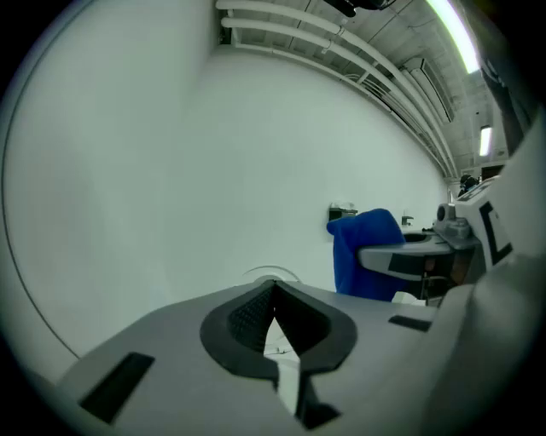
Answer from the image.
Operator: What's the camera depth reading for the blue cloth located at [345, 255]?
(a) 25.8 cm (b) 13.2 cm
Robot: b
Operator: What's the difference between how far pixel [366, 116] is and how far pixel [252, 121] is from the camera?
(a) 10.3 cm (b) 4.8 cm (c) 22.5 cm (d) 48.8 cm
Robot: c
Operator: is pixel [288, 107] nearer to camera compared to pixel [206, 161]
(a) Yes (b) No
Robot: b
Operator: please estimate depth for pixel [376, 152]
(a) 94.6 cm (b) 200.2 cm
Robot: a
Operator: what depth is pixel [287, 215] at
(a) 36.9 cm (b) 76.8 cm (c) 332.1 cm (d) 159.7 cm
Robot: b
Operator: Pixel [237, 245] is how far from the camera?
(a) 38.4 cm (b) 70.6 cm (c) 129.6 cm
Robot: b
